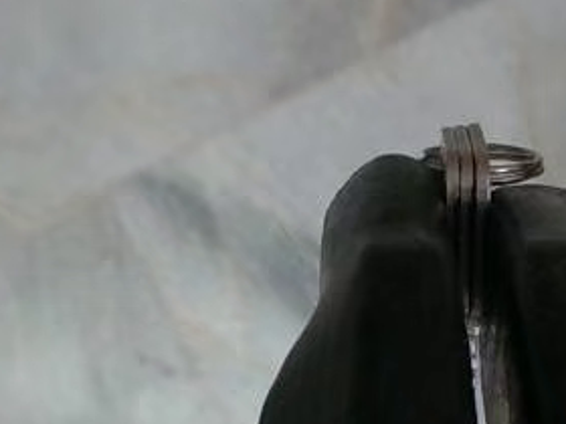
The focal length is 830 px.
depth at the point at (556, 257): 0.07 metres
the point at (23, 130) depth value: 0.72 metres
the point at (191, 233) distance from viewpoint: 0.69 metres
the point at (57, 275) depth: 0.73 metres
the point at (298, 156) depth: 0.66 metres
the point at (328, 140) / the point at (191, 233) distance: 0.14 metres
